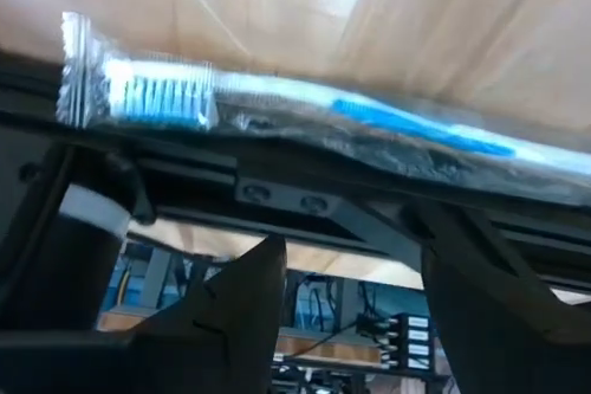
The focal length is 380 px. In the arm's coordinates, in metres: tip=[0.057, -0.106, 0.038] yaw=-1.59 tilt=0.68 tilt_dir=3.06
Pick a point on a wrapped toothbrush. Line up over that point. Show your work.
Wrapped toothbrush: at (351, 118)
Where the gripper would land: (354, 171)
Error right in the image ~ -0.001 m
Error up in the image ~ 0.015 m
Image right, in the arm's axes = (cos(yaw), sin(yaw)) = (cos(-1.59), sin(-1.59)) = (-0.019, -1.000)
Image up, in the arm's axes = (-sin(yaw), cos(yaw)) = (1.000, -0.019)
Move = error right * image right + error up * image up = -0.001 * (-0.019, -1.000) + 0.015 * (1.000, -0.019) = (0.015, 0.001) m
New position = tip + move = (0.057, -0.106) + (0.015, 0.001) = (0.072, -0.105) m
Distance to move = sqrt(0.015**2 + 0.001**2) = 0.015 m
Already lined up (within 0.02 m)? 0.015 < 0.02, so yes
